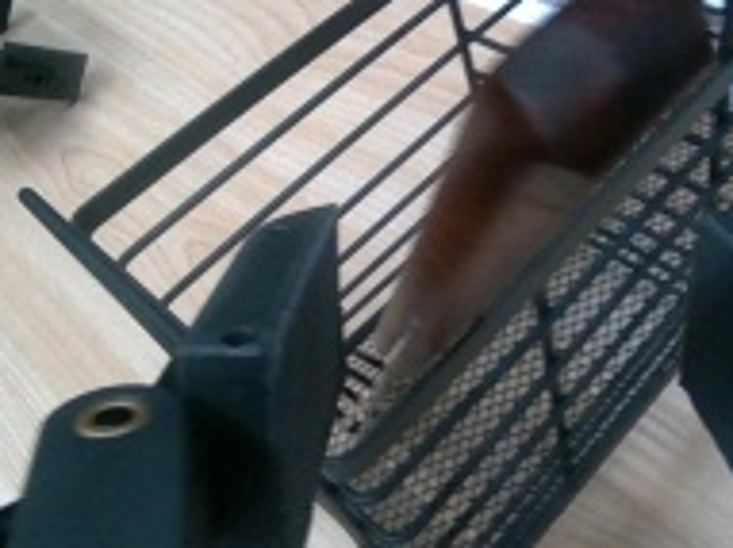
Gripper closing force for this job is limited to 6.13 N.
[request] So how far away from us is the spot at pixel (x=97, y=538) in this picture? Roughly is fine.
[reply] 0.06 m.
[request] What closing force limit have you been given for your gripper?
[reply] 6.13 N
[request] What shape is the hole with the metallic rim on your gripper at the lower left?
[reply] Round
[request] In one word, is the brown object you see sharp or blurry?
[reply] Blurry
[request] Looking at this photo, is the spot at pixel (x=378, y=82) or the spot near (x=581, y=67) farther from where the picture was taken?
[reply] The spot at pixel (x=378, y=82).
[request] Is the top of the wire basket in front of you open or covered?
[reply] The top of the wire basket is open.
